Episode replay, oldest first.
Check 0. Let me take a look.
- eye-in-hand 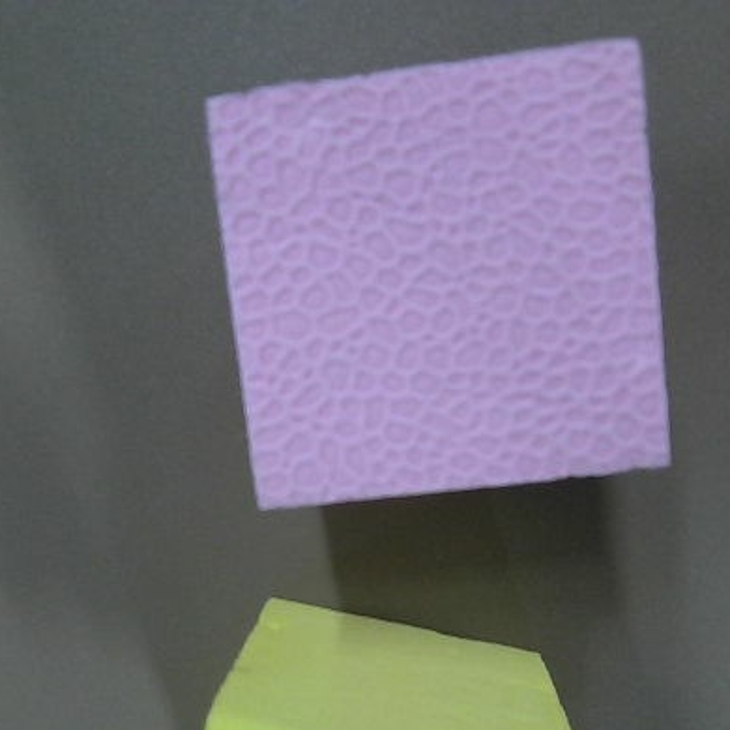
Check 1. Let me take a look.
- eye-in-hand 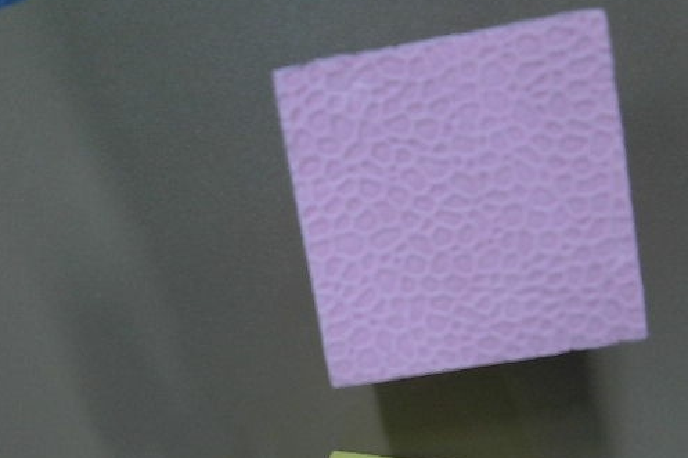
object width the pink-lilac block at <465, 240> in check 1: 6.1 cm.
